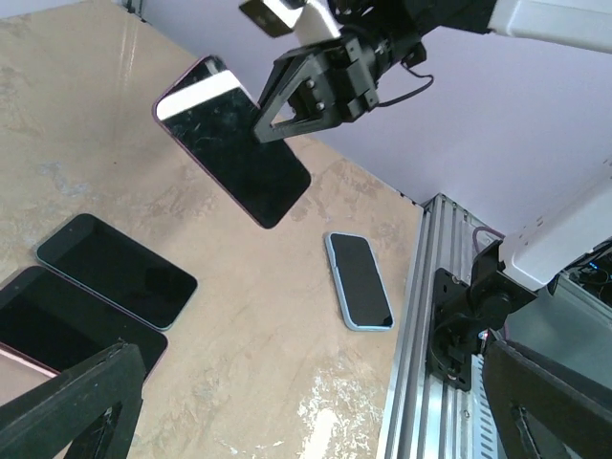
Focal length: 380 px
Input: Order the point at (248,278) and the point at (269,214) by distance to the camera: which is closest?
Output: point at (269,214)
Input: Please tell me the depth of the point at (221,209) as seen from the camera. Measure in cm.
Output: 49.9
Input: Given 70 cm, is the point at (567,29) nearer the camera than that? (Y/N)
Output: Y
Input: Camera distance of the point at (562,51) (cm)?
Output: 58.3
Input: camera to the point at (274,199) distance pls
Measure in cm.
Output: 34.3
